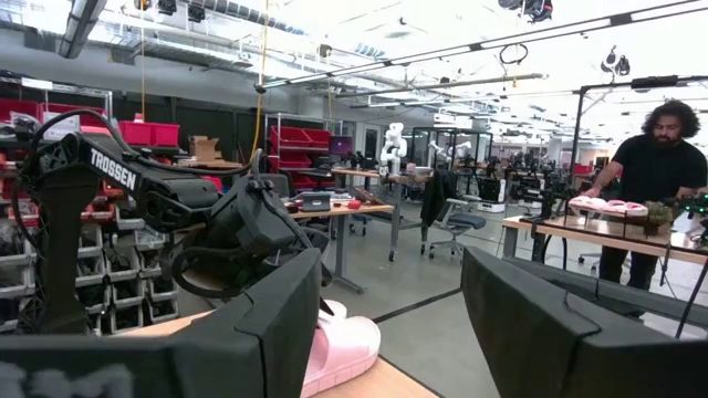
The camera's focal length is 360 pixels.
My fingers need to get to the pink slide located at <347, 336>. Left or right, up or down, forward or back, by how much each?
2.1 cm to the left, 27.4 cm down, 27.8 cm forward.

